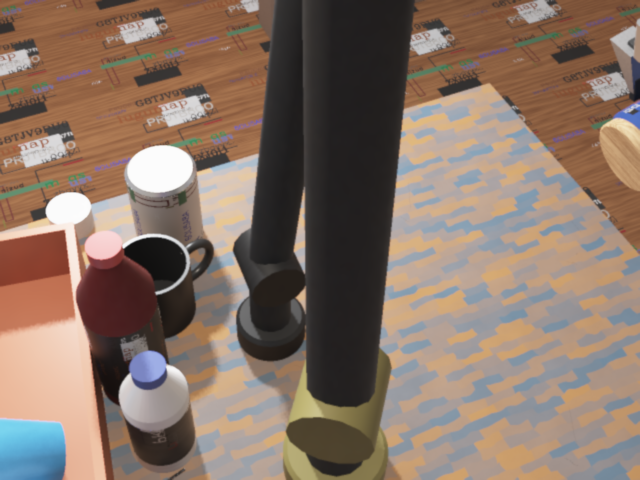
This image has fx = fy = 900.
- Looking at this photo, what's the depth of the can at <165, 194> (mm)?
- 914 mm.
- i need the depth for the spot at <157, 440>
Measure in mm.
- 787 mm.
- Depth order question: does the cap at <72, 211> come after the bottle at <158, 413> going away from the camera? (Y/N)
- Y.
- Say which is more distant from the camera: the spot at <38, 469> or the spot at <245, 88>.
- The spot at <245, 88>.
